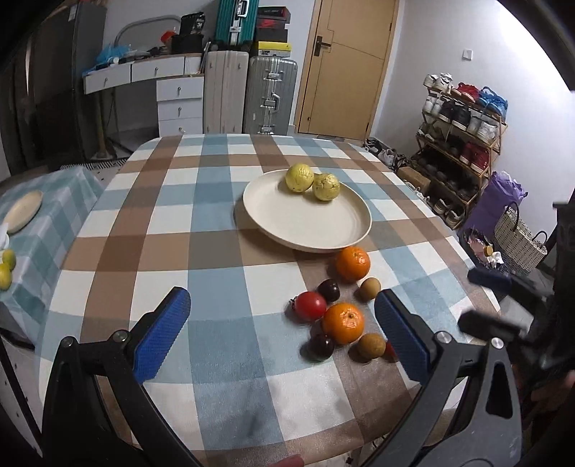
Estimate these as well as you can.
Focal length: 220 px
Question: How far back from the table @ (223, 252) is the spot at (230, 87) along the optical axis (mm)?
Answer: ~1194 mm

